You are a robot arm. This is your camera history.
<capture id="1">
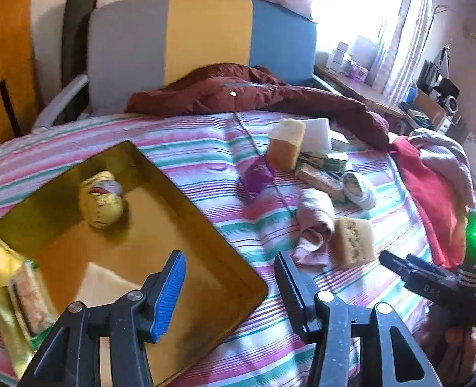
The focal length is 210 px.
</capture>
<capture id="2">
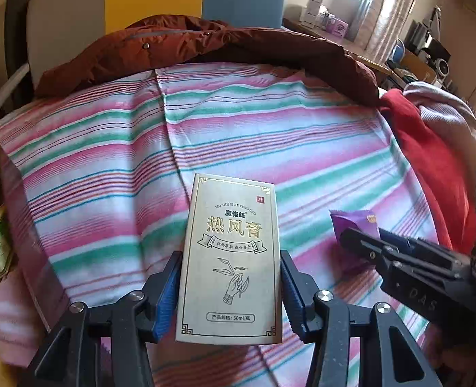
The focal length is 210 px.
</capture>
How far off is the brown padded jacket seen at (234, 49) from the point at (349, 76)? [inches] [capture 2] ~9.3 inches
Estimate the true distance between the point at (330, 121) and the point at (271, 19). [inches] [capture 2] ~30.2 inches
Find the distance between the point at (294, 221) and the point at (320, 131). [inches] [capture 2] ~6.5 inches
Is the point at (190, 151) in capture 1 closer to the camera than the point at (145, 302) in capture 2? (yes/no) no
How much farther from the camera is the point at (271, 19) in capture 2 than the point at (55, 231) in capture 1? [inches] 19.2 inches
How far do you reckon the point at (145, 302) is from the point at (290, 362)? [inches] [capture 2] ~4.7 inches
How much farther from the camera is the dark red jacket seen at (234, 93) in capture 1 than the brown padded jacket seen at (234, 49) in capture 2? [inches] 3.5 inches
